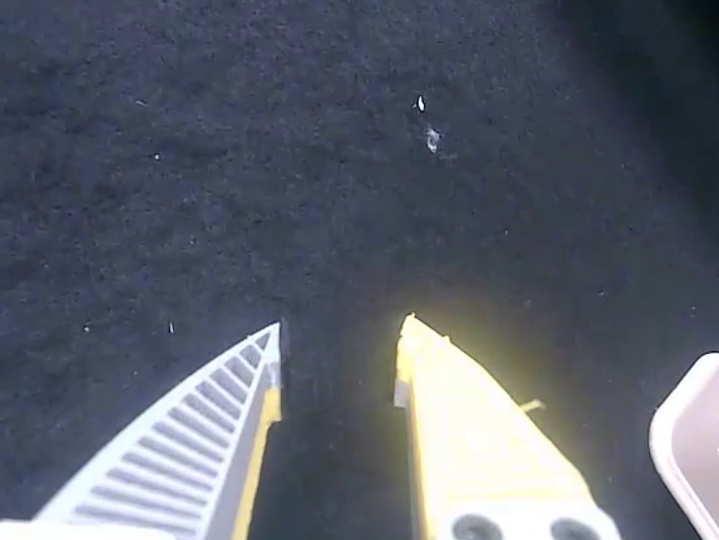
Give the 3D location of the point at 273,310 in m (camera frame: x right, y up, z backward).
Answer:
(-0.027, -0.013, -0.184)

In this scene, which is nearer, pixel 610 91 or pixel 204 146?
pixel 204 146

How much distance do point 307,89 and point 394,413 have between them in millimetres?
118

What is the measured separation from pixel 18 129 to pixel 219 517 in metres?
0.138

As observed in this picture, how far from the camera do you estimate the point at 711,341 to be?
0.869ft

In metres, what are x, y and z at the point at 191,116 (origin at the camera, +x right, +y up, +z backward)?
(-0.055, 0.050, -0.192)

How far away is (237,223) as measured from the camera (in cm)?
18.8

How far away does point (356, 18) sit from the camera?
0.234m

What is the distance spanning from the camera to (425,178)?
225mm

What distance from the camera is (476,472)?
0.295 feet

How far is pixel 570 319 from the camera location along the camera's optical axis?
235 millimetres

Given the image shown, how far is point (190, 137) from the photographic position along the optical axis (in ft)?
0.624

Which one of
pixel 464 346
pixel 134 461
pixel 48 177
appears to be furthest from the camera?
pixel 464 346

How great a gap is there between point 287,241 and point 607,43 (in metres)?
0.208

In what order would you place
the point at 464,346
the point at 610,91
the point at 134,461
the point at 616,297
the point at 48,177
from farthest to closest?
the point at 610,91 → the point at 616,297 → the point at 464,346 → the point at 48,177 → the point at 134,461

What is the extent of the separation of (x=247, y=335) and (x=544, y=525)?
11.8 centimetres

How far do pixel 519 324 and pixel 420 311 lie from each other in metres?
0.042

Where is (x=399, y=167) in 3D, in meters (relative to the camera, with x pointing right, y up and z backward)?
(0.015, 0.039, -0.222)

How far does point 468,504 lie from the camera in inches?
3.17

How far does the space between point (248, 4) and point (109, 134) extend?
75 millimetres

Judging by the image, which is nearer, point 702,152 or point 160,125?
point 160,125

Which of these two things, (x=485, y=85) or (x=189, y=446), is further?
(x=485, y=85)

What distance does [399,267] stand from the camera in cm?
20.8
